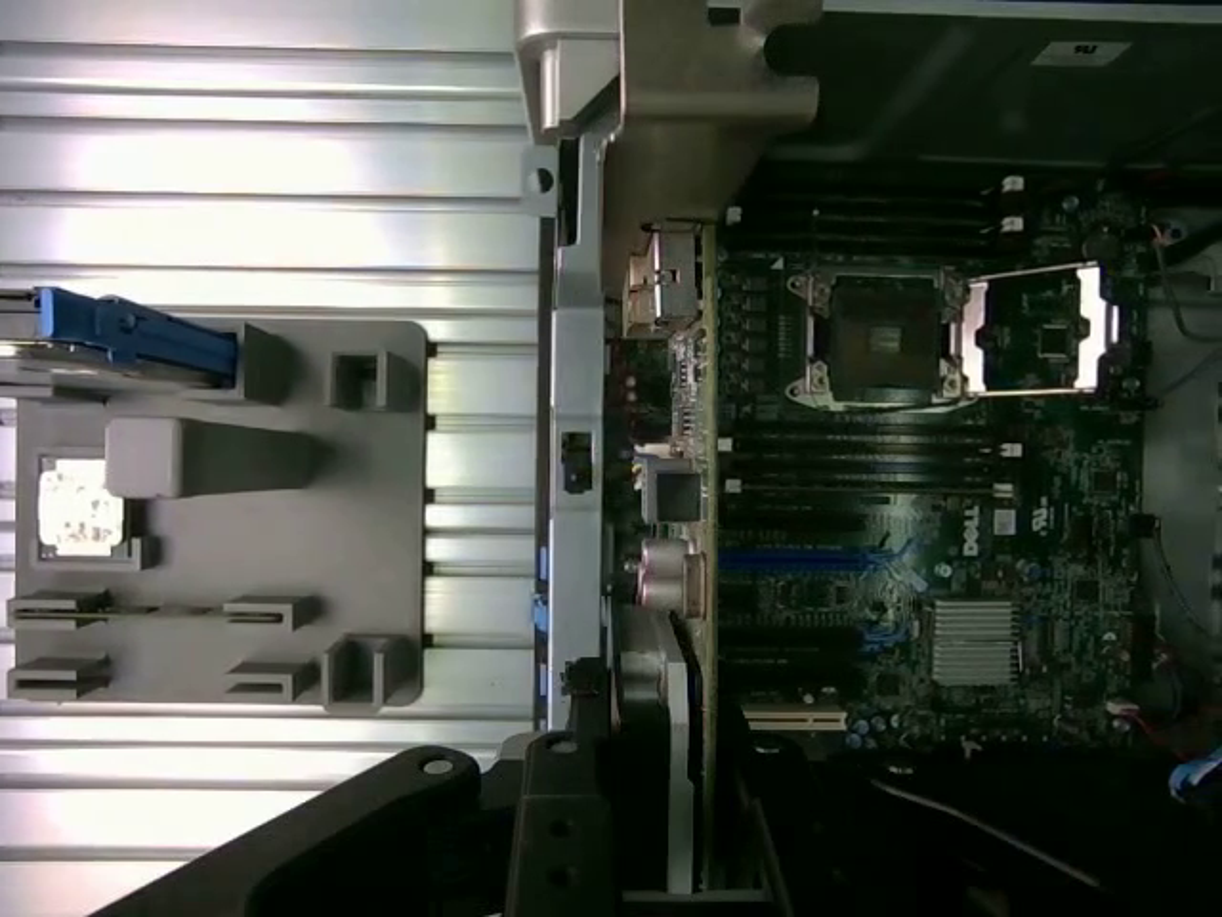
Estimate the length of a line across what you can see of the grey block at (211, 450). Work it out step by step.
True span ≈ 2.7 cm
Endpoints: (211, 423), (211, 493)
Apparent span = 493 − 423 = 70 px
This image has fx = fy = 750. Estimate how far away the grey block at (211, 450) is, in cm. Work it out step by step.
Distance = focal length × true span / apparent span = 750 × 2.7 / 70 = 28.9 cm
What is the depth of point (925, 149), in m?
0.38
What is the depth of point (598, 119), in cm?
25.6
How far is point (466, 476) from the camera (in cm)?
41.1
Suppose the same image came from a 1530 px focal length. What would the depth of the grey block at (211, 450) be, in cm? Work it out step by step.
Distance = focal length × true span / apparent span = 1530 × 2.7 / 70 = 59.0 cm
